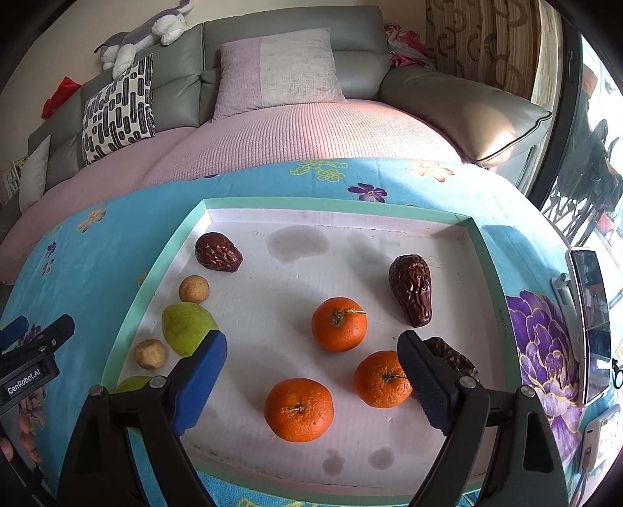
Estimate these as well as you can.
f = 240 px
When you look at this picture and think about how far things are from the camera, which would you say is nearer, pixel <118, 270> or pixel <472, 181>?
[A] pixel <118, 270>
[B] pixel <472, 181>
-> [A]
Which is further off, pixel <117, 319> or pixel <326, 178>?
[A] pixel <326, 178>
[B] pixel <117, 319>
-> [A]
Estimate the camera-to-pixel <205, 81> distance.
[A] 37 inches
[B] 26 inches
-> [B]
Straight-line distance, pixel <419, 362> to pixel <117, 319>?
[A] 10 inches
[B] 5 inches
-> [A]
